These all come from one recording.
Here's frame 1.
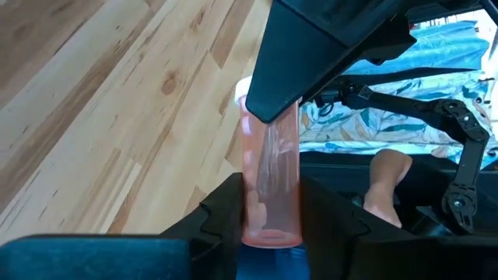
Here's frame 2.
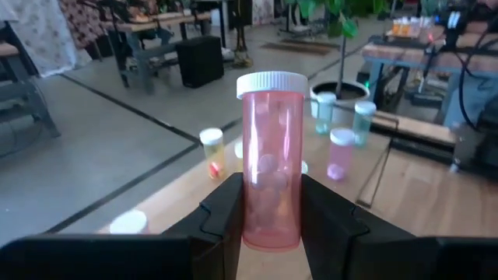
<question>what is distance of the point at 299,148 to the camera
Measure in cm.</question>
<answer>9.7 cm</answer>
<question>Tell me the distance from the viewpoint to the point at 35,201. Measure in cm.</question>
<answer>171.4 cm</answer>
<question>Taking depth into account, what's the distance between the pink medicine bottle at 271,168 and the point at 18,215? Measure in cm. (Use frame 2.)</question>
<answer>218.8 cm</answer>
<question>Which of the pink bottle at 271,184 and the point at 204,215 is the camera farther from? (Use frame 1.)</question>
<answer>The pink bottle at 271,184</answer>
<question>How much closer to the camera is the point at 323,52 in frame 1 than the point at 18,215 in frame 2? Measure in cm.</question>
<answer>152.5 cm</answer>
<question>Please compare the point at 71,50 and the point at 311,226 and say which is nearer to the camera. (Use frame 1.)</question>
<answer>The point at 311,226</answer>
